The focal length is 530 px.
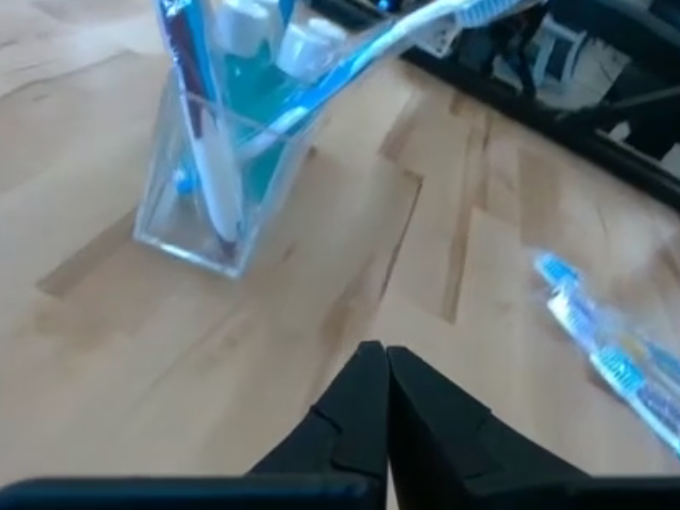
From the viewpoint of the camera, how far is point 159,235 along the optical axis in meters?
0.28

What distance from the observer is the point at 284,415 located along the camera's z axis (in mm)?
237

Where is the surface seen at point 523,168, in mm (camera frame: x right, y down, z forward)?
(203, -96, 593)

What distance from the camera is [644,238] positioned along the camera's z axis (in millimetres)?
588

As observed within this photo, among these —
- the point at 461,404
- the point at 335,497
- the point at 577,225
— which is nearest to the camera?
the point at 335,497

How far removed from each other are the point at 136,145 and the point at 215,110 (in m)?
0.15

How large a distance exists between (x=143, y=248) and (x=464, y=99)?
52.2 cm

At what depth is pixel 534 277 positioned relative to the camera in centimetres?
42.6

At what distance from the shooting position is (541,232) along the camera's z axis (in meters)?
0.49

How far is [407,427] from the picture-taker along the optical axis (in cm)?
8.0

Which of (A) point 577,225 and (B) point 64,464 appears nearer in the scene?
(B) point 64,464

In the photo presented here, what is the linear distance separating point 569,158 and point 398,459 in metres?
0.70

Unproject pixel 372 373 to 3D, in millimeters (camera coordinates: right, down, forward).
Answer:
(6, 20, 90)

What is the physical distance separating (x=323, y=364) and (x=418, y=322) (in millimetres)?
81

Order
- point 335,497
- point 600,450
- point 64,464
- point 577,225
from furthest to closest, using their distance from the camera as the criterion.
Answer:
1. point 577,225
2. point 600,450
3. point 64,464
4. point 335,497

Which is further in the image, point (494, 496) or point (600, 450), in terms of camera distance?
point (600, 450)

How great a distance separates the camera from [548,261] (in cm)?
44.5

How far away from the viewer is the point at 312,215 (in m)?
0.37

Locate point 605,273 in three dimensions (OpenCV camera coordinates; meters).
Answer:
(0.238, 0.016, 0.476)

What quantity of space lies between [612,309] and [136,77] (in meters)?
0.43

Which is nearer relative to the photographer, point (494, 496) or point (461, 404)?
point (494, 496)

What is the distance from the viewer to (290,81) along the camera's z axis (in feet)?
0.85

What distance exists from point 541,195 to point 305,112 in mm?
377
